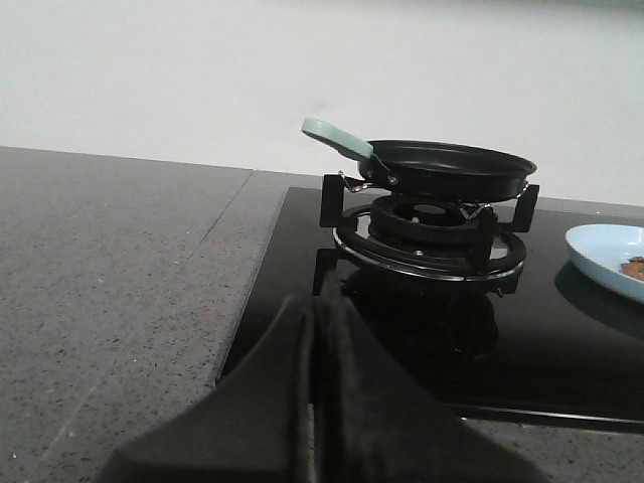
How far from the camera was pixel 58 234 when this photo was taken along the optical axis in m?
0.441

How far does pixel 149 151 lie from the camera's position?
29.19 inches

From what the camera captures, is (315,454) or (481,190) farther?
(481,190)

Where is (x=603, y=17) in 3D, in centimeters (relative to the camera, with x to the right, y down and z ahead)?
(37.6, -27.0, 66.6)

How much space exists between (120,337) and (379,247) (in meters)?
0.216

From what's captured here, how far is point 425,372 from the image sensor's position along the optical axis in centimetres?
27.7

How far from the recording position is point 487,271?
1.332 ft

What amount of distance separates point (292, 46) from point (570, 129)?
41.3 centimetres

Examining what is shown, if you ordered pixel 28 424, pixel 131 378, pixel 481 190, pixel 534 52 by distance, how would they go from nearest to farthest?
pixel 28 424 → pixel 131 378 → pixel 481 190 → pixel 534 52

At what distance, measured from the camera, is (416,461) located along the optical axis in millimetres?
57

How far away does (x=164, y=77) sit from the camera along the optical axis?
70.7 cm

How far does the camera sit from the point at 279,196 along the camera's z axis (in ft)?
2.015

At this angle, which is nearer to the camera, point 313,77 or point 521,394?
point 521,394

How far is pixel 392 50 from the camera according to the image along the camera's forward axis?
2.256 feet

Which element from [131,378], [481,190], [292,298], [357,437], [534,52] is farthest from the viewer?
[534,52]

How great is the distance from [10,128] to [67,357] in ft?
1.974

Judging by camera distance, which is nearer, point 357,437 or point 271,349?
point 357,437

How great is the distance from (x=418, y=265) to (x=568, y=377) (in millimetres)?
143

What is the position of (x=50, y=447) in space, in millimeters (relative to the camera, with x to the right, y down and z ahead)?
(-116, 97, 212)

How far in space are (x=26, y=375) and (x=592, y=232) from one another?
510 mm

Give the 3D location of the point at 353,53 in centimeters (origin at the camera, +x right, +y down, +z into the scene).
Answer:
(4.3, -23.0, 69.0)

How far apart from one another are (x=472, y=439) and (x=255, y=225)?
452 mm

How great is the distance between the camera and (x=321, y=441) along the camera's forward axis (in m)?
0.095
